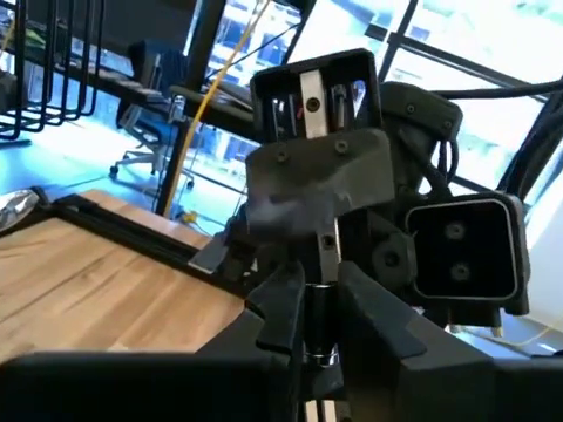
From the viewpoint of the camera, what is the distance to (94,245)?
68.7cm

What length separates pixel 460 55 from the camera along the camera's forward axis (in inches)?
123.61

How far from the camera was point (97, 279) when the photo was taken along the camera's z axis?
60.2 cm

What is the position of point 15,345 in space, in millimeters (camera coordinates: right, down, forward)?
(-316, 160, 436)

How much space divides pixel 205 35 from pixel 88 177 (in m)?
2.475

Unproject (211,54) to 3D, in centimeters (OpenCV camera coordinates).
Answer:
(-19.7, -44.1, 106.6)

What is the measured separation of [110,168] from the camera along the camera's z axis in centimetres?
342.2

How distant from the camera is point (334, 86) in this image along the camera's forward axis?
0.167 meters

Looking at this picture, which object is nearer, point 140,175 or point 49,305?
point 49,305

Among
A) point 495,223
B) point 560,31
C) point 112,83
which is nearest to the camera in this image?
point 495,223

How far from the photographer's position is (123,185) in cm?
321.8

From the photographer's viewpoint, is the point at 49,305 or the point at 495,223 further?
the point at 49,305

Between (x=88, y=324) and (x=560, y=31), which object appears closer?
(x=88, y=324)

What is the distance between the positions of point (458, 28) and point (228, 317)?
336.2 centimetres

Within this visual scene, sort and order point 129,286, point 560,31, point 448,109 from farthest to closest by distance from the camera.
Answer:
1. point 560,31
2. point 129,286
3. point 448,109

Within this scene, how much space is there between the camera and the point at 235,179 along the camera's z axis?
3517mm

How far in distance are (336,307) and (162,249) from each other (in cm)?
68.1

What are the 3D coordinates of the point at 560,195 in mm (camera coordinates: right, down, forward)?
(2105, -119, 2899)

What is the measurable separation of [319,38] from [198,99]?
1.265ft

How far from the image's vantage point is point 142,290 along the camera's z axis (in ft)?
2.032

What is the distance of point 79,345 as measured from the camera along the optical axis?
1.543 feet

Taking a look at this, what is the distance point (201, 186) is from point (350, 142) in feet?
11.480

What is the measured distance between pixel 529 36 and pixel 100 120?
376.6cm
